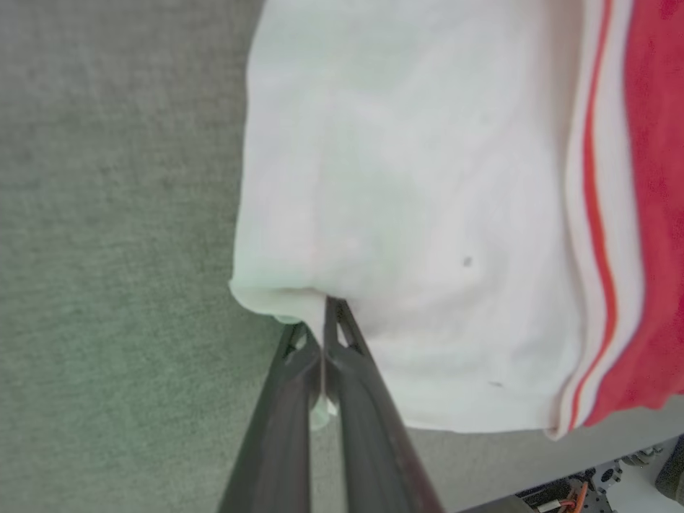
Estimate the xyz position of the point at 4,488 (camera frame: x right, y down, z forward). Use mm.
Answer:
(-97, 68, 94)

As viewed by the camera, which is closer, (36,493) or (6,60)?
(6,60)

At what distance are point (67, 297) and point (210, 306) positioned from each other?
32 millimetres

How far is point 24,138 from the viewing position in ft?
0.218

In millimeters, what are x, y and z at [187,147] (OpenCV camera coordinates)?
(-33, -23, 74)

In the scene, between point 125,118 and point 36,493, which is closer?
point 125,118

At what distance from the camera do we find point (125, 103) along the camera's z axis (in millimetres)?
69

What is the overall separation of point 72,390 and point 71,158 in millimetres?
60

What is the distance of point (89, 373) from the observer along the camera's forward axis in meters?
0.087

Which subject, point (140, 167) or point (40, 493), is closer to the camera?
point (140, 167)

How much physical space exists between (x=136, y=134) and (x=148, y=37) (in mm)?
19

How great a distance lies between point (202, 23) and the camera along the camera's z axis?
0.067 meters

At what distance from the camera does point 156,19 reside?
2.57 inches

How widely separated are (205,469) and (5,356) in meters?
0.064

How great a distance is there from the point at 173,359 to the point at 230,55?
0.074 meters

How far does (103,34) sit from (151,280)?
0.171ft

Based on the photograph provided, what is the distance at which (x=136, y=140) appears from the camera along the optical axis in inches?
2.81

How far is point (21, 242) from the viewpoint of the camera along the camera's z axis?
2.85 inches

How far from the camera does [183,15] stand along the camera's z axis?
66 mm

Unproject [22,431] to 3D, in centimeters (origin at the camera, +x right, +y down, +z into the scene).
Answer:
(-8.6, 4.8, 8.9)

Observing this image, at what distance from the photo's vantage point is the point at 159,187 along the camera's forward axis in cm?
7.5
